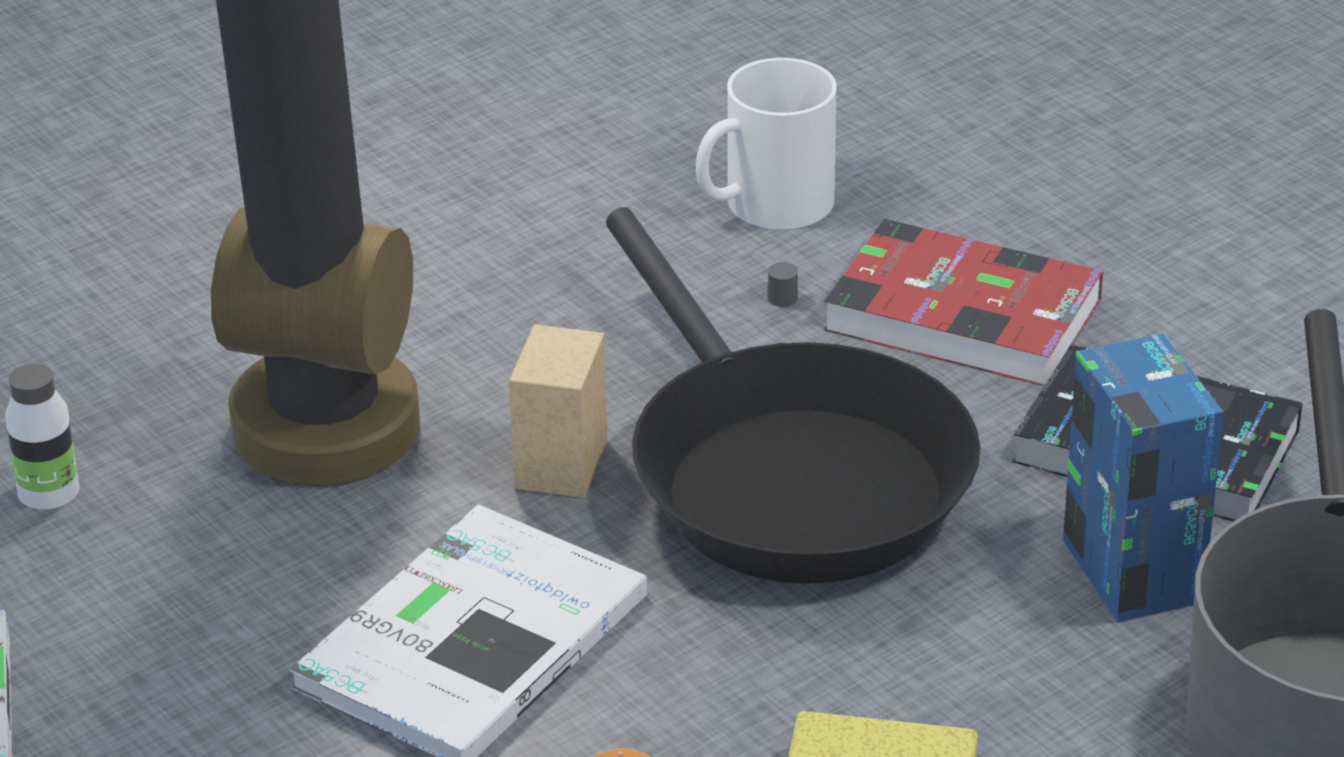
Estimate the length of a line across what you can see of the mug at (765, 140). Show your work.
True size ~ 13.1 cm
Opposite edges: (764, 226), (767, 58)
Size in the image = sqrt((767 - 764)**2 + (226 - 58)**2) = 168 px
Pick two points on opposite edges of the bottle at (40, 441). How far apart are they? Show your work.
True size ~ 10.6 cm
Opposite edges: (28, 364), (51, 508)
Size in the image = sqrt((51 - 28)**2 + (508 - 364)**2) = 146 px
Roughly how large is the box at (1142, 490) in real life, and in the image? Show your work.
True size ~ 18.8 cm
Opposite edges: (1133, 618), (1153, 335)
Size in the image = sqrt((1153 - 1133)**2 + (618 - 335)**2) = 284 px
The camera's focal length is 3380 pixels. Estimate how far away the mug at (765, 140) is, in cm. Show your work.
Depth = focal length * true size / size in the image = 3380 * 13.1 / 168 = 263.6 cm
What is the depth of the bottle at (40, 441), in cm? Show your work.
Depth = focal length * true size / size in the image = 3380 * 10.6 / 146 = 245.4 cm
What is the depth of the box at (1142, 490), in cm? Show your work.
Depth = focal length * true size / size in the image = 3380 * 18.8 / 284 = 223.7 cm
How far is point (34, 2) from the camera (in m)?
2.924
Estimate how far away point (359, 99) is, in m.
2.788
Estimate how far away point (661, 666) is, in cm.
221.5
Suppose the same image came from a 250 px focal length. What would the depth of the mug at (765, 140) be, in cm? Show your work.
Depth = focal length * true size / size in the image = 250 * 13.1 / 168 = 19.5 cm
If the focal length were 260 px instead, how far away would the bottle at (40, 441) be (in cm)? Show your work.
Depth = focal length * true size / size in the image = 260 * 10.6 / 146 = 18.9 cm
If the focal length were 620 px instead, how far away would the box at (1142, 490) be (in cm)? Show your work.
Depth = focal length * true size / size in the image = 620 * 18.8 / 284 = 41.0 cm
